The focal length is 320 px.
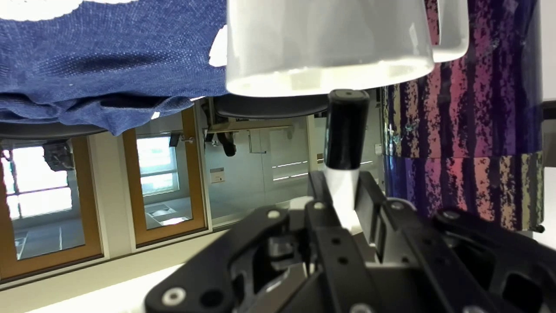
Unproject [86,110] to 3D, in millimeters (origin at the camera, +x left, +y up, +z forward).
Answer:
(458, 110, 753)

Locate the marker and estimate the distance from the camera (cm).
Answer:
(345, 152), 15.7 cm

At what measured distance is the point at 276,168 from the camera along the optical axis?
546.8cm

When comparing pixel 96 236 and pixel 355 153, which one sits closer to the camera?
pixel 355 153

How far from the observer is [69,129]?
131.9 centimetres

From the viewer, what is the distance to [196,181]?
4512 mm

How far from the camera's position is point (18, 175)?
11.777 feet

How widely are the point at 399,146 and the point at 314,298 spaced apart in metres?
0.204

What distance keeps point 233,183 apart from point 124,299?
7.039 feet

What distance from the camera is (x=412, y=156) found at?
25.1 cm

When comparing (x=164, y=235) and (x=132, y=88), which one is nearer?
(x=132, y=88)

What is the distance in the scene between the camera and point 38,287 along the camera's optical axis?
3.407 metres

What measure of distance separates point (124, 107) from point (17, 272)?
400.6 centimetres

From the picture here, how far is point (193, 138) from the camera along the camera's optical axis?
449.5 centimetres

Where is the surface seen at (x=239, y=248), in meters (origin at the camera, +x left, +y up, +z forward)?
(0.013, -0.029, 0.101)

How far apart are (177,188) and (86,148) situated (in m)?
1.244

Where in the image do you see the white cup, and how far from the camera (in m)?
(329, 39), 0.114 m

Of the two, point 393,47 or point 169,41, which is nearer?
point 393,47

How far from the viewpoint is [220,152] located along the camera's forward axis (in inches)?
195.07
